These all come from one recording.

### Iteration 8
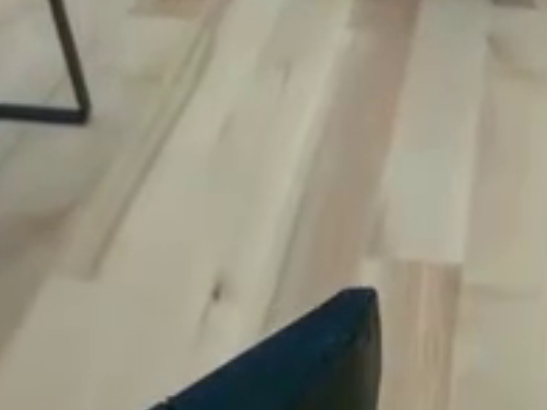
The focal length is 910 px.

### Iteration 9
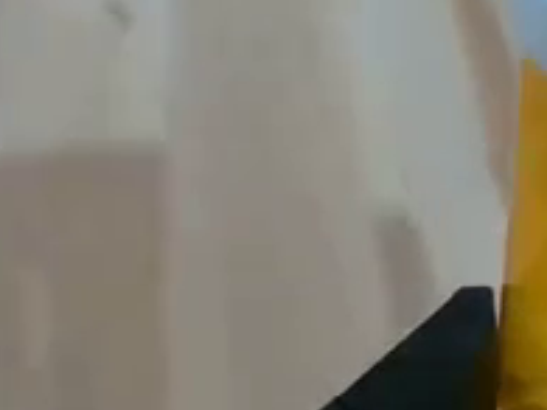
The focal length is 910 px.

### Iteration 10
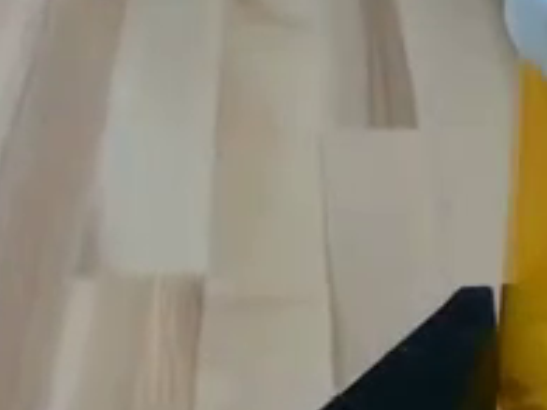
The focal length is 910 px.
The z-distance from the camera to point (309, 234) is 36.3 cm.
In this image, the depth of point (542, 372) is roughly 8.7 cm.
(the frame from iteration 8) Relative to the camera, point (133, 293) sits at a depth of 41.6 cm.
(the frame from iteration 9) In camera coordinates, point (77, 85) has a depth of 23.5 cm.
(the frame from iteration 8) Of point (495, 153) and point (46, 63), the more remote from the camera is point (46, 63).
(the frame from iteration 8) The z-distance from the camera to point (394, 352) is 37.6 cm.
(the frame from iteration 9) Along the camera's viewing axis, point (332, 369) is 17.8 cm out.
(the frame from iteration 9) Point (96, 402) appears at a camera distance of 17.7 cm.
